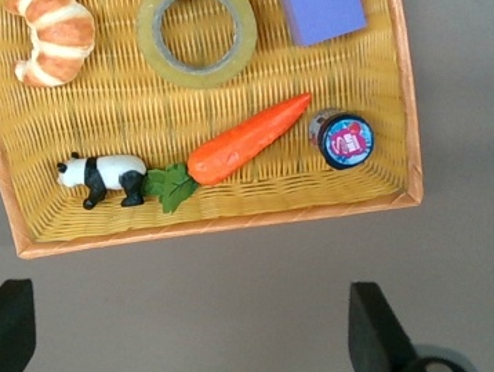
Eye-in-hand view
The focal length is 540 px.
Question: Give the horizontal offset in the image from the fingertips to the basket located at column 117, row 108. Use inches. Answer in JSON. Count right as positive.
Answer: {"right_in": -4.0}

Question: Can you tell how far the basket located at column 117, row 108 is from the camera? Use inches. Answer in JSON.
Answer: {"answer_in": 22.0}

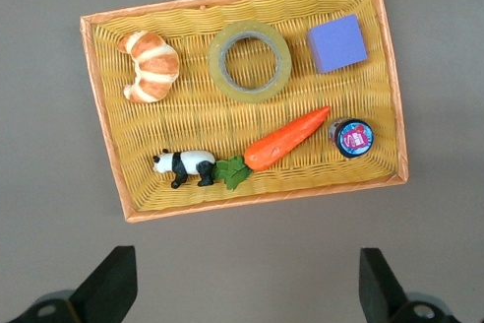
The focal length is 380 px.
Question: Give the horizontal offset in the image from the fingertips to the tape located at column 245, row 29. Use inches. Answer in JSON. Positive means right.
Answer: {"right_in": -1.0}

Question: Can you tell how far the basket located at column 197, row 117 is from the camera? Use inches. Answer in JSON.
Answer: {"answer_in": 22.5}

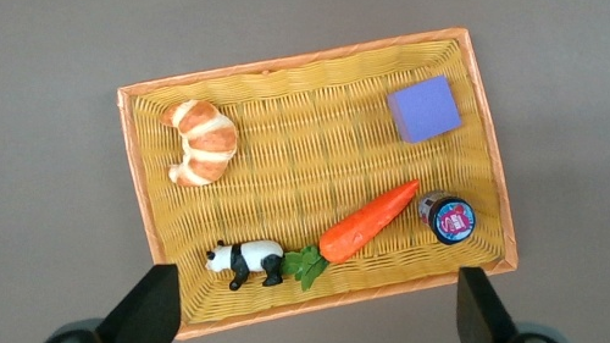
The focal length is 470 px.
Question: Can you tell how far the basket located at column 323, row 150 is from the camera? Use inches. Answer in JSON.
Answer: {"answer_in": 23.0}

